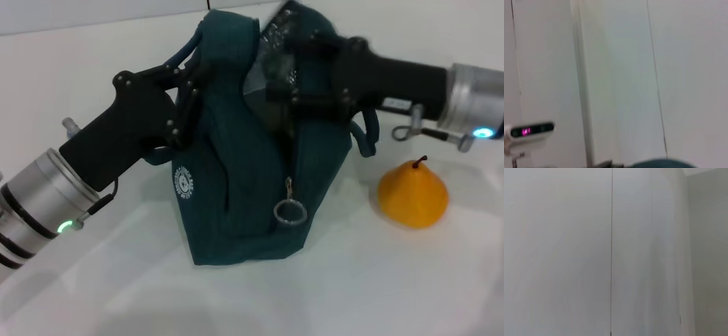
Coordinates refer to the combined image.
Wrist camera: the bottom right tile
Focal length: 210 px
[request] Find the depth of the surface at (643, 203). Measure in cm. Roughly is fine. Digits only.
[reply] 93
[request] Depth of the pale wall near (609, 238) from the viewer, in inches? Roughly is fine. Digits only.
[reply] 27
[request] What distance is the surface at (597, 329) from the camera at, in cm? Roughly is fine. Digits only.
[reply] 58
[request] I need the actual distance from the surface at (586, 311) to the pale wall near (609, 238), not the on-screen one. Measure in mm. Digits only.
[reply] 241
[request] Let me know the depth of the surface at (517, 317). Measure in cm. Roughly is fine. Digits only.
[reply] 39
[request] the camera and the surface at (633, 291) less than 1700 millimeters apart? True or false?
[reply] True
